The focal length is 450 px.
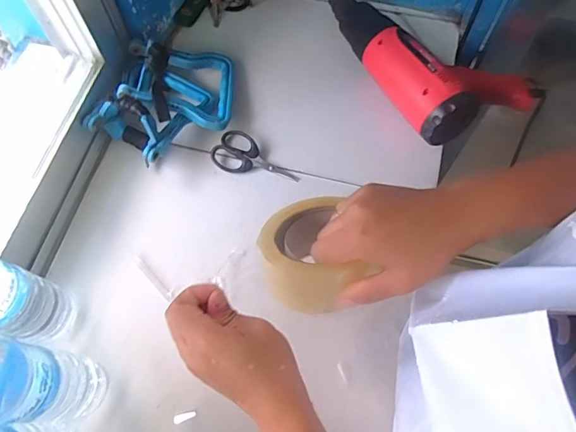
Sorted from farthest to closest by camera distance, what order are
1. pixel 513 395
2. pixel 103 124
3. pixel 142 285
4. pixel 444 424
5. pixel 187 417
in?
1. pixel 103 124
2. pixel 142 285
3. pixel 187 417
4. pixel 444 424
5. pixel 513 395

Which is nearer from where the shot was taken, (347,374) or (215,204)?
(347,374)

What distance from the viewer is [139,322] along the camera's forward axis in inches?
19.01

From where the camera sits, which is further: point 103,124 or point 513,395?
point 103,124

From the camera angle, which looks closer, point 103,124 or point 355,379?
point 355,379

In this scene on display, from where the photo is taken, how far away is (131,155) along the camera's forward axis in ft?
1.855

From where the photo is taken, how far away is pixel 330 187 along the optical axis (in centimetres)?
55.6

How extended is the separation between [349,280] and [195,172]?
0.950ft

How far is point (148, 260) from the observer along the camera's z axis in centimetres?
51.8

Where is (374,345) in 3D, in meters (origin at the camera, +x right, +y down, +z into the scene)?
(0.090, 0.136, 0.468)

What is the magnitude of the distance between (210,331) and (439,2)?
1.893ft

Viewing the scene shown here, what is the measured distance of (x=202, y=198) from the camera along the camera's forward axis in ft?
1.813

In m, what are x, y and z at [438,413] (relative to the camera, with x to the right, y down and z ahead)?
(0.087, 0.115, 0.259)

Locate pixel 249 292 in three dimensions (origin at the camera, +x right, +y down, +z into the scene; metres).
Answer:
(-0.043, 0.084, 0.491)

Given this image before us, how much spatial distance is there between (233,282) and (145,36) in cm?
34.2

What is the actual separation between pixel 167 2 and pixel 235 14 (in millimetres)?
99

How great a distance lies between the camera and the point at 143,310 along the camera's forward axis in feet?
1.602

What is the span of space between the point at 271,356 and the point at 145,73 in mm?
369

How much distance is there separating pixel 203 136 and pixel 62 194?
0.591ft

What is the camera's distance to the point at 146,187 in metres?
0.555

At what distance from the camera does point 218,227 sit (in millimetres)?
537

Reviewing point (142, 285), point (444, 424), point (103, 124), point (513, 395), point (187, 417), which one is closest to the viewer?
point (513, 395)

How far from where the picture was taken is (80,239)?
516 mm
